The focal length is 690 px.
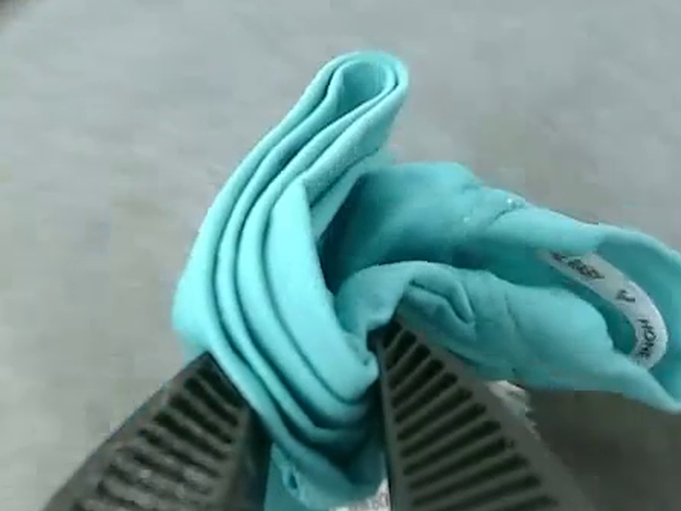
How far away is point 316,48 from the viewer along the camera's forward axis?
1.361ft

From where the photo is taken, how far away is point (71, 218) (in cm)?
38.3

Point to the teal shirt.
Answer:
(370, 258)

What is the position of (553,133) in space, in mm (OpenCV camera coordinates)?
(110, -63, 358)

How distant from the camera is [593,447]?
280 millimetres

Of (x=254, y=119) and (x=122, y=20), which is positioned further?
(x=122, y=20)

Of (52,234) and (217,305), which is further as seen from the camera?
(52,234)

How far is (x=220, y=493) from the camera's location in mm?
92

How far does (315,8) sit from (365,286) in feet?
1.122

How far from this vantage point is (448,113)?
375 millimetres

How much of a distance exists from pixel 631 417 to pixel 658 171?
0.125 metres

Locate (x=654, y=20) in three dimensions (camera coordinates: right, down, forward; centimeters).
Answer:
(17.4, -13.0, 38.3)

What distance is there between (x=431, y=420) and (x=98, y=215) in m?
0.316

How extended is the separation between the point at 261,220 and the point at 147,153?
29.6 centimetres

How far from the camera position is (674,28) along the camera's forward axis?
0.378m

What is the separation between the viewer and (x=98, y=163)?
39.9 centimetres

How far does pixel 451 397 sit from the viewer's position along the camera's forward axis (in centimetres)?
10.7
